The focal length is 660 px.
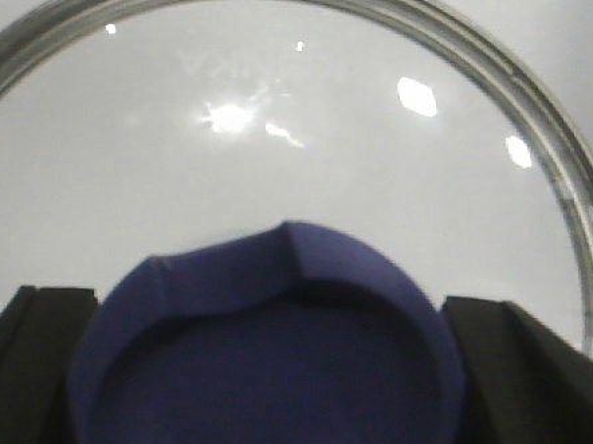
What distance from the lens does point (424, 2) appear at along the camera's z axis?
18.6cm

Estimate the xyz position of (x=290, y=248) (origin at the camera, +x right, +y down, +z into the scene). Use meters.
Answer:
(-0.001, 0.004, 0.087)

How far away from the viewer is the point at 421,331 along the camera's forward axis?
0.294 ft

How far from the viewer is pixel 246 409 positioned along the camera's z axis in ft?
0.291

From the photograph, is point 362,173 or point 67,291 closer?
point 67,291

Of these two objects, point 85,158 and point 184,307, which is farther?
point 85,158

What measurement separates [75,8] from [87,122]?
10.7 cm

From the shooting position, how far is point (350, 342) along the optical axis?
0.296 ft

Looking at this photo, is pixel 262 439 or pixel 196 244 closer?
pixel 262 439

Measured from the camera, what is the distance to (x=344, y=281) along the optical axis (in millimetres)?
86

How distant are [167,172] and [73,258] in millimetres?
53

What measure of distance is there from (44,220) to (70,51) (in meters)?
0.070

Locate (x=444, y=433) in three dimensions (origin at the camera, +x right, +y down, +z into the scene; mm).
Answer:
(19, 27, 87)

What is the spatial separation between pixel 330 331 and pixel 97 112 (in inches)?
8.05

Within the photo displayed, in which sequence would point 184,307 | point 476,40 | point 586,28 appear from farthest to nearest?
point 586,28 > point 476,40 > point 184,307

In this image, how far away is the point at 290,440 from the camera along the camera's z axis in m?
0.089

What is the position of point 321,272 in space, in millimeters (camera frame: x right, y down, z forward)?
(3, 6, 85)

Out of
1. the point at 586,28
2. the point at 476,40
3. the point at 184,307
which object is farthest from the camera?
the point at 586,28

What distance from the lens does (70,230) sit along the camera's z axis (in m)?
0.272

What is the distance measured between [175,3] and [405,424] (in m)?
0.132

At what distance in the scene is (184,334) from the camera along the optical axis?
0.087 metres

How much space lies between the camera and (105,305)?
0.289 feet
